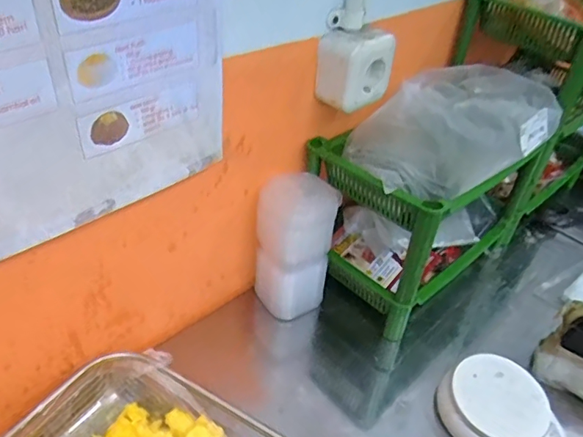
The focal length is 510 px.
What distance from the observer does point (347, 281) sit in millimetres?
687

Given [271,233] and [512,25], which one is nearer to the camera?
[271,233]

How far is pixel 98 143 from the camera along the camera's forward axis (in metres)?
0.425

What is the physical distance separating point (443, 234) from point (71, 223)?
509mm

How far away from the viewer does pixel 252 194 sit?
0.603 m

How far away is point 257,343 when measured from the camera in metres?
0.753

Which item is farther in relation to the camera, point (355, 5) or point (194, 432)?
point (355, 5)

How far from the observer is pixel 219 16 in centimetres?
44.4

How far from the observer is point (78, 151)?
1.362 ft

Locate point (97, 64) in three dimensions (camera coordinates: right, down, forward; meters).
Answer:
(-0.149, -0.118, 0.390)

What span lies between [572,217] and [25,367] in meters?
0.854

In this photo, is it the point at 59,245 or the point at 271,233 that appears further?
the point at 271,233

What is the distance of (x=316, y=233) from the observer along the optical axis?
0.599 metres

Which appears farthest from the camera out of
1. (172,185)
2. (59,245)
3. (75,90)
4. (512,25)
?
(512,25)

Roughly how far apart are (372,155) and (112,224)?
0.293 metres

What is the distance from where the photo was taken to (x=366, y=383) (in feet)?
2.463

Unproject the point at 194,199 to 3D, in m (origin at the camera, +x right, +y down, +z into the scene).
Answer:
(-0.105, -0.021, 0.546)

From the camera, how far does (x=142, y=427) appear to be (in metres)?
0.503

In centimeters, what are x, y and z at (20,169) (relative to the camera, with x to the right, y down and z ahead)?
(-20.7, -3.7, 38.7)

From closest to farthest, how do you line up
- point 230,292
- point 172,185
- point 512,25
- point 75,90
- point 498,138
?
point 75,90 < point 172,185 < point 498,138 < point 230,292 < point 512,25

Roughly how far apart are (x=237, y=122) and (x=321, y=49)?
0.125 m

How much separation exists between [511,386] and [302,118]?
39.2 cm

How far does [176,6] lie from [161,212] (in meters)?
0.203
